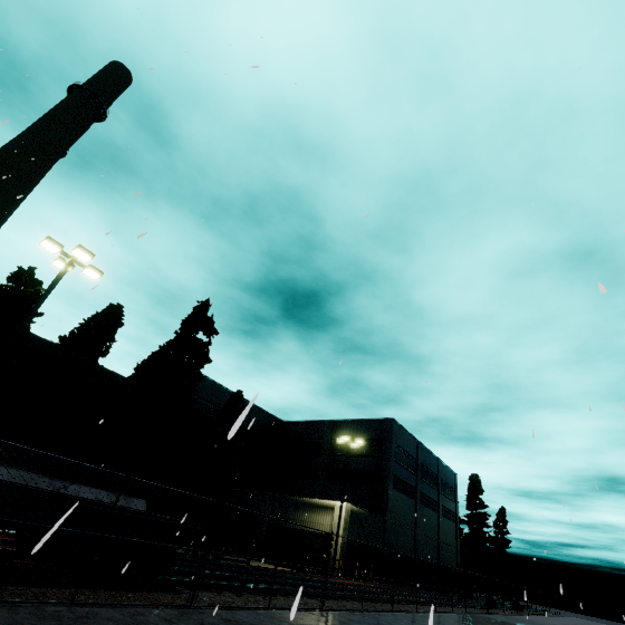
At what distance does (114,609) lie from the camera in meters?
6.24

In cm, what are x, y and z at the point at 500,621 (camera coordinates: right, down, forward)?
(1047, 1717, 1929)

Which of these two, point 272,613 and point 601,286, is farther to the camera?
point 272,613

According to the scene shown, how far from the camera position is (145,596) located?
789 centimetres

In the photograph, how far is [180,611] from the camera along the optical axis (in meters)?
7.09

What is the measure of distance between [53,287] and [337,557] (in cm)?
2671

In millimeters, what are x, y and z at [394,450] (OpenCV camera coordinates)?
(9141, 15326, 38775)

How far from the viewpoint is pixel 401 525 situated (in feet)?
121

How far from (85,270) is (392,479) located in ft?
112

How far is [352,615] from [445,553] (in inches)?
1770

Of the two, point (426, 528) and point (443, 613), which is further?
point (426, 528)

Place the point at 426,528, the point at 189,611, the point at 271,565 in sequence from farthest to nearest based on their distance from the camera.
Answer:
the point at 426,528, the point at 271,565, the point at 189,611

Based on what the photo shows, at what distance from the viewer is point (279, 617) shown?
833cm

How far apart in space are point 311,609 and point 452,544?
48.5 metres

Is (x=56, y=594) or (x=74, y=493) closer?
(x=56, y=594)

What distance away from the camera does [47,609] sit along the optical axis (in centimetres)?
552

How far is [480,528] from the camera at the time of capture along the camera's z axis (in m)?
65.9

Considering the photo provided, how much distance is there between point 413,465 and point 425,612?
27.6 metres

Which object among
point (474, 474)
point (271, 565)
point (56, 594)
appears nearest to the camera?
point (56, 594)

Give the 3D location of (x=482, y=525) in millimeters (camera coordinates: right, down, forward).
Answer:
(31357, 39238, 63976)

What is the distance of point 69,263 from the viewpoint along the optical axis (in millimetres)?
15510

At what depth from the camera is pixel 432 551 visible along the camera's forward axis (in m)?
42.6

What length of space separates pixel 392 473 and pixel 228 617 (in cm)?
3351
